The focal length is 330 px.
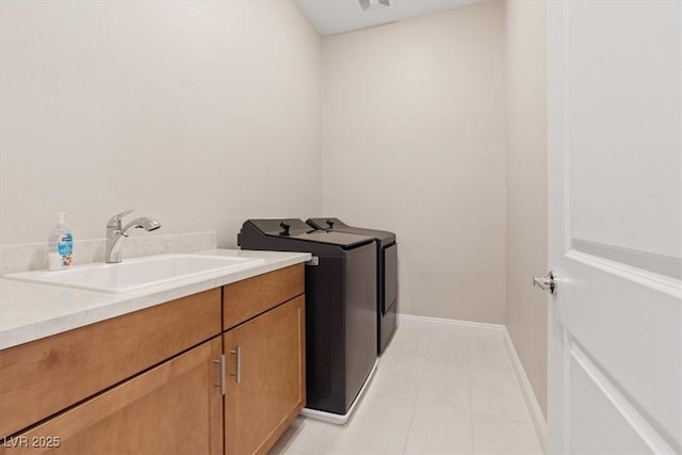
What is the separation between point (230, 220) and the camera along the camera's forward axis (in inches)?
81.7

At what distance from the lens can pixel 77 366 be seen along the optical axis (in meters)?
0.67

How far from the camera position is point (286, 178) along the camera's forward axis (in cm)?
273

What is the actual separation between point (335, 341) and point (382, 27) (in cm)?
290

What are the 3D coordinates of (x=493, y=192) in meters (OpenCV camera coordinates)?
(1.30, -0.30, 2.83)

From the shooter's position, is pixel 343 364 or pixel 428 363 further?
pixel 428 363

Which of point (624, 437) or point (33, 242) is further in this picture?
point (33, 242)

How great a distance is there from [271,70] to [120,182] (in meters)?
1.53

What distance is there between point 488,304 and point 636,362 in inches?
100

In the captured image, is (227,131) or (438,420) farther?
(227,131)

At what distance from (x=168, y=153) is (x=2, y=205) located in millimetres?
702

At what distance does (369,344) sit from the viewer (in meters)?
2.09

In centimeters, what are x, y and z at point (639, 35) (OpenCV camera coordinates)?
(45, -29, 50)

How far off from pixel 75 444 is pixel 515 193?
2.50m

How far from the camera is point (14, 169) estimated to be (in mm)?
1095

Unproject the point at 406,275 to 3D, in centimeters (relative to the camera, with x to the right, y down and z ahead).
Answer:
(61, 45, 312)

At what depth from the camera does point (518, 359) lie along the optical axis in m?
2.18

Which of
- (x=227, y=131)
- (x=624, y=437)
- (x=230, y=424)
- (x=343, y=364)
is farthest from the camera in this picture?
(x=227, y=131)

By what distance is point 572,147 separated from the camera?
0.75 m

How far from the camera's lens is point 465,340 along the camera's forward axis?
2.81m

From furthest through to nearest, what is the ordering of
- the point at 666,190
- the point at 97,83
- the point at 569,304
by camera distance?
the point at 97,83
the point at 569,304
the point at 666,190

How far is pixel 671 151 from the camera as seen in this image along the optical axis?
0.45 m

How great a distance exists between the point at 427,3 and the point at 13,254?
3.21m
